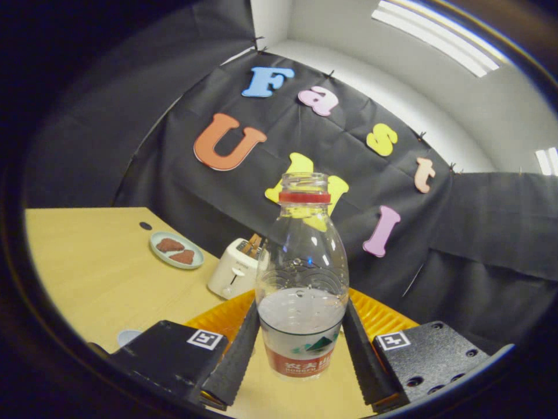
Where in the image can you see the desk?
(93, 273)

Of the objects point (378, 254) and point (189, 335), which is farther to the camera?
point (378, 254)

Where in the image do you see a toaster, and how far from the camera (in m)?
(234, 270), 0.472 m

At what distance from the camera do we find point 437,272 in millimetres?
767

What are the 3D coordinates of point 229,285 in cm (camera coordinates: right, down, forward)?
(-14.0, 23.4, 47.1)

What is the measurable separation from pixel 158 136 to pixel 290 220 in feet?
3.601

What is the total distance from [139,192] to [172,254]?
549 millimetres

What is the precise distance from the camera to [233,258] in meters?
0.484

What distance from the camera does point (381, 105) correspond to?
98.9 cm

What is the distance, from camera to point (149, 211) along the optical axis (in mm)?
785

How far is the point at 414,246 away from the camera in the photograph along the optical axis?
0.907 m

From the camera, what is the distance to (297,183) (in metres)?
0.102

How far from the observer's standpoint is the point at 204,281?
1.700 feet

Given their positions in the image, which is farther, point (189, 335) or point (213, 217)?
point (213, 217)

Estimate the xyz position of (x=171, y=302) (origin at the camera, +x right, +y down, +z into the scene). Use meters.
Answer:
(-0.266, 0.247, 0.351)

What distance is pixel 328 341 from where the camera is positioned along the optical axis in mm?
93

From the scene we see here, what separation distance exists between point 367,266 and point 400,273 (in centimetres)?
25.9

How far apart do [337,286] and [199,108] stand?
3.709 ft

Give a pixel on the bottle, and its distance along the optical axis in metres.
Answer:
(302,279), 0.094 metres

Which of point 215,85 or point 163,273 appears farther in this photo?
point 215,85

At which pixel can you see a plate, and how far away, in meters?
(175, 249), 0.586 meters
